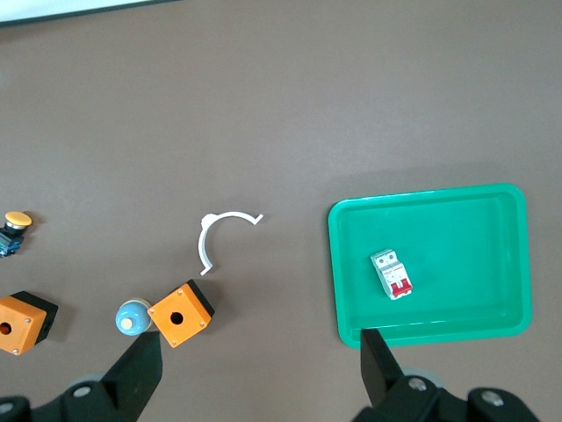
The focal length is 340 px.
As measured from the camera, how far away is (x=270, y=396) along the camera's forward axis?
63.0 cm

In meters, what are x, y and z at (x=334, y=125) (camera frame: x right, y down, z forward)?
(0.089, -0.151, 0.590)

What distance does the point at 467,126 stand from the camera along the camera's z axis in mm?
582

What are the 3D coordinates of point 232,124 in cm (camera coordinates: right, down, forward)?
(-8.9, -15.4, 59.6)

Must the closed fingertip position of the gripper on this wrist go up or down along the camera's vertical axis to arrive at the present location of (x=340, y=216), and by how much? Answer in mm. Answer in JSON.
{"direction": "up", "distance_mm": 52}

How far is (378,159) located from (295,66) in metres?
0.22

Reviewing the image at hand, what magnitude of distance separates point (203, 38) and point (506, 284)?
0.69 metres

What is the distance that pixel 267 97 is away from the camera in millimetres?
591

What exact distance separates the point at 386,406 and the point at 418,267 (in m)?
0.55

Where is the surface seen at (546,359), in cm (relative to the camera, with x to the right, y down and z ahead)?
(47.3, 26.3, 60.5)

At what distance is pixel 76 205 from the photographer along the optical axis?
2.027 ft

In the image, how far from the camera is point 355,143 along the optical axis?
59.1 centimetres

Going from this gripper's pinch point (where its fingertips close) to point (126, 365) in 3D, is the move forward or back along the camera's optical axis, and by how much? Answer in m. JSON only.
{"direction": "back", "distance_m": 0.045}

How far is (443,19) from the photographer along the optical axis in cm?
57.0

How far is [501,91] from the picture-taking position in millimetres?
575

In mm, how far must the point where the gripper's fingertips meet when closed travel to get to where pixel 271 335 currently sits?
487

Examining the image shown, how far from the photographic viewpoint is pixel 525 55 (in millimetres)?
570

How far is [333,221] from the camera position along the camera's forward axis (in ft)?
1.90

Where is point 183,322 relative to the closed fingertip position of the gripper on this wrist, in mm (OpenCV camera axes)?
(-154, 121, 395)

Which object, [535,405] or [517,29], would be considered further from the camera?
[535,405]

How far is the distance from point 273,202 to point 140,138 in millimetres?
265

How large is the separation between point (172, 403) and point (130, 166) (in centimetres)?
44.9

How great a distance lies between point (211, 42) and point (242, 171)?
0.755 feet
